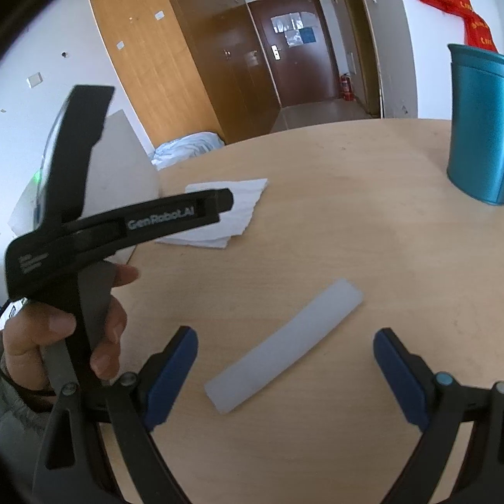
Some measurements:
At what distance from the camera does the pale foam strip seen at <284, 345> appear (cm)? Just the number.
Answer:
13.3
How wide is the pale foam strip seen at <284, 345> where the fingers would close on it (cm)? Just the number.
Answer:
2.2
